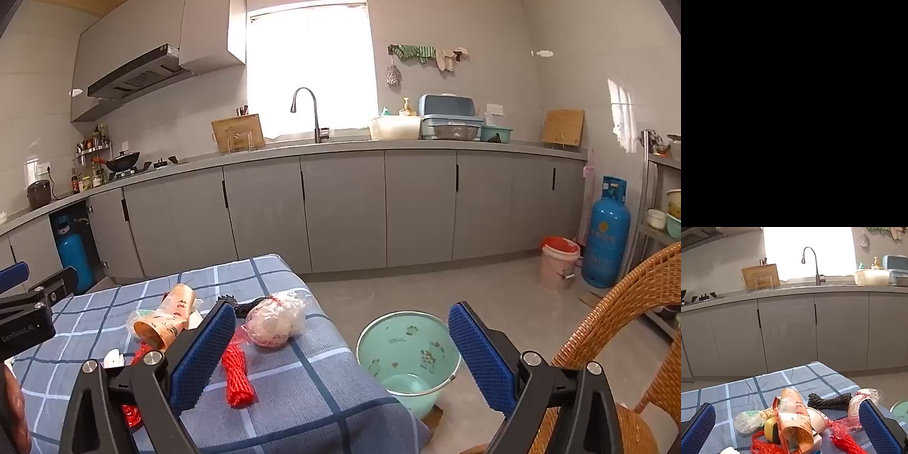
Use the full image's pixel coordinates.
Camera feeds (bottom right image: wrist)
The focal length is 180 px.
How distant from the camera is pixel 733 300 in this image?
130.8 cm

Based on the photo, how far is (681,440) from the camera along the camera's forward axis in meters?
0.064

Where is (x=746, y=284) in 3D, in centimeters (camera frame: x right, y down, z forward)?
(-47.7, -57.2, 170.0)

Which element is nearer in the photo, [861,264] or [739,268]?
[861,264]

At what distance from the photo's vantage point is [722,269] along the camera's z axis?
5.801 ft

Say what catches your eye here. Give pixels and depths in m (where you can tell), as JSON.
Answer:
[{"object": "crumpled orange printed paper wrapper", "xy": [795, 422], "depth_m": 0.267}, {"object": "ribbed red foam net", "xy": [851, 451]}]

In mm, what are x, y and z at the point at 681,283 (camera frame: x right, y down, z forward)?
(-1403, -754, 1826)

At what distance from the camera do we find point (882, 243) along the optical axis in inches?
61.69

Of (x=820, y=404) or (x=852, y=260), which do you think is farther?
(x=852, y=260)

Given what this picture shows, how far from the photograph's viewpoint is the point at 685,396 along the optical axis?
0.518 metres

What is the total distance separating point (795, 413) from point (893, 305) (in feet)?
4.203

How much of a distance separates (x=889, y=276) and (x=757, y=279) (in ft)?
3.983

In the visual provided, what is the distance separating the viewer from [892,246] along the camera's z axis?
1562 millimetres

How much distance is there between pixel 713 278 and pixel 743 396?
1.745 meters

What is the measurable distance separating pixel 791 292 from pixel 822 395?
935 mm

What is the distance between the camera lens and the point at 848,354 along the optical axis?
1.396m

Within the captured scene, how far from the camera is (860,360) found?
1.407 meters

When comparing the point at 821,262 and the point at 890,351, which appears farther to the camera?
the point at 821,262
